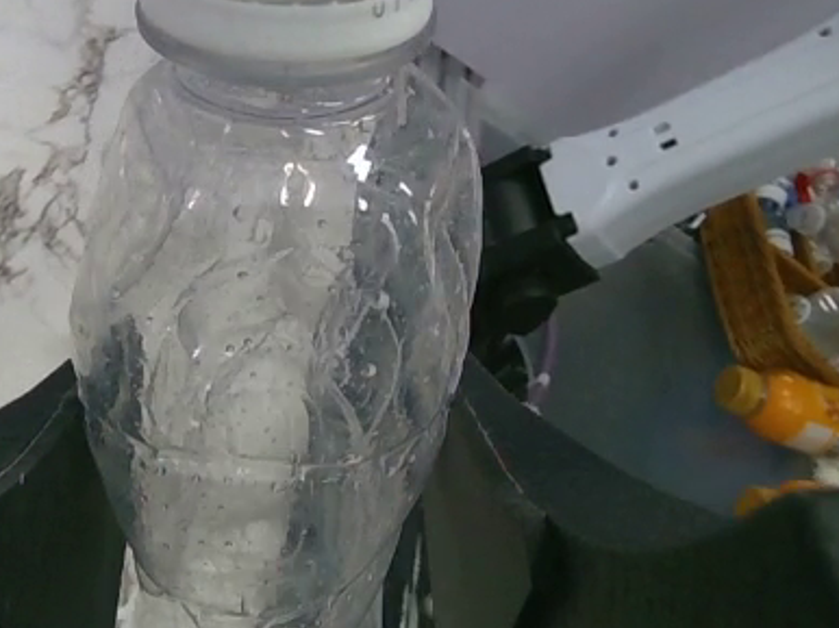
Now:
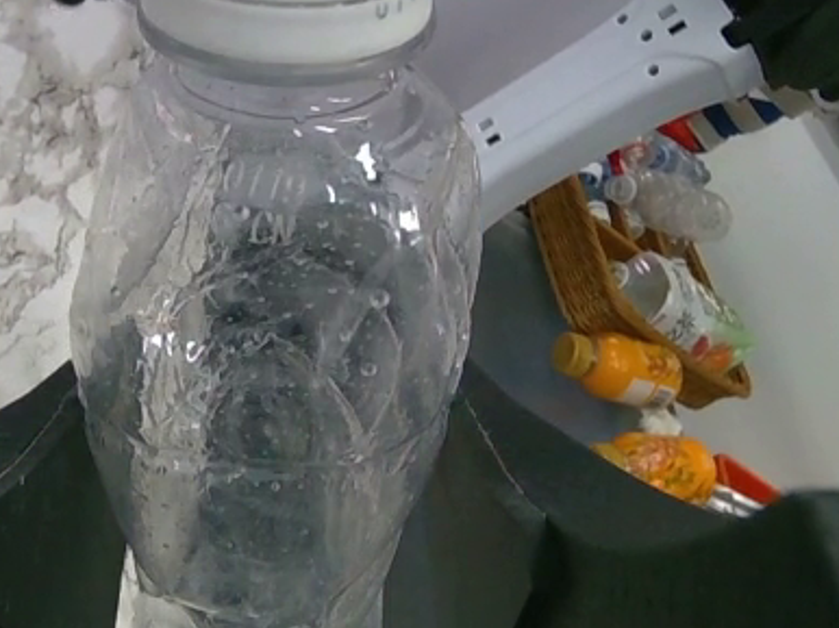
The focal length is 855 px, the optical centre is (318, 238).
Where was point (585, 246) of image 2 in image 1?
[761, 276]
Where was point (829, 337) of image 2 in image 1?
out of view
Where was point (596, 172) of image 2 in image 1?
[779, 198]
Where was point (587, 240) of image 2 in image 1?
[764, 269]
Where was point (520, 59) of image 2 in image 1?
[697, 71]
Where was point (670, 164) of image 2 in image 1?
out of view
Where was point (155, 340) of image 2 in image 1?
moved
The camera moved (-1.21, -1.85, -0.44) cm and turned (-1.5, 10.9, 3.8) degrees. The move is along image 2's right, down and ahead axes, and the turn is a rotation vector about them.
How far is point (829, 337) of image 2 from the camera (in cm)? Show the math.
Match in image 1: out of view, so can't triangulate
Depth by eye ≈ 137.3 cm
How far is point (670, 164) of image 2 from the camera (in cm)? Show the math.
Match in image 1: out of view, so can't triangulate
Depth by eye ≈ 101.6 cm
